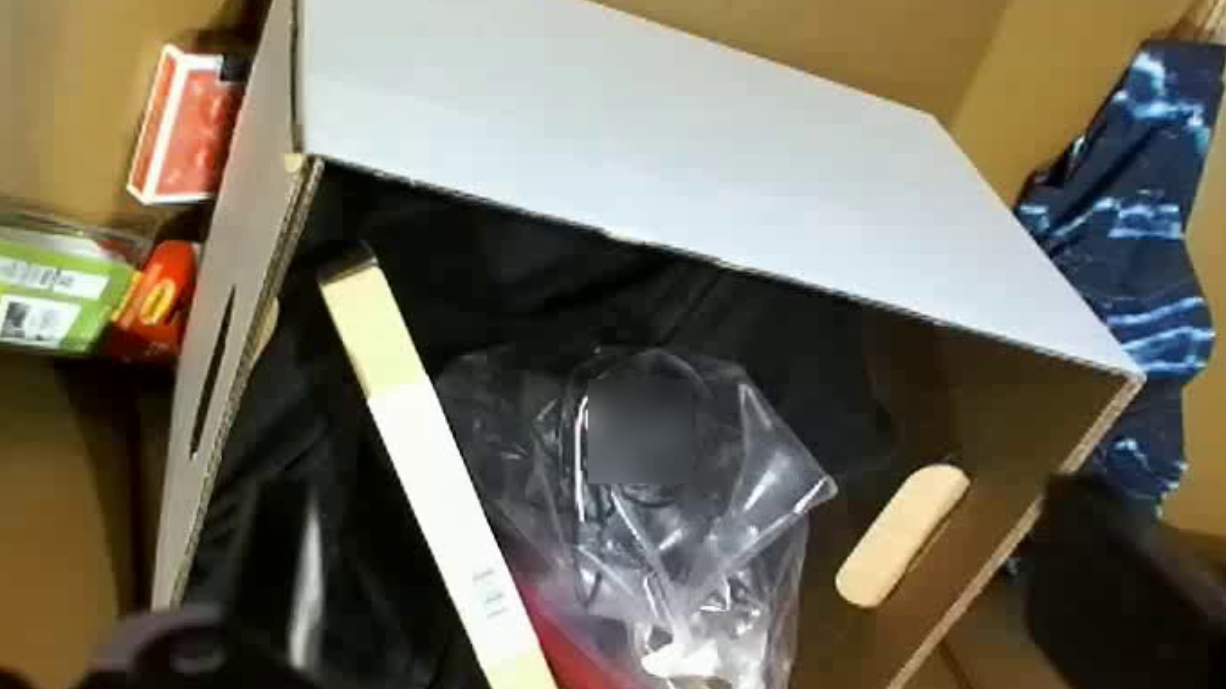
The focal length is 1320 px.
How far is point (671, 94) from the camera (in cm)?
66.3
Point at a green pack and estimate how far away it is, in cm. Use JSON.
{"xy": [33, 280], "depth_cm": 75.5}
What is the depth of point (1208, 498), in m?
1.11
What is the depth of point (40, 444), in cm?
77.7
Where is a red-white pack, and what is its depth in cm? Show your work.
Position in the image: (181, 127)
Edges: (165, 205), (205, 53)
Apparent size = sqrt((205 - 165)^2 + (205 - 53)^2) = 157 px
Actual size ≈ 9.1 cm
Depth = focal length * actual size / apparent size = 1320 * 9.1 / 157 = 76.5 cm
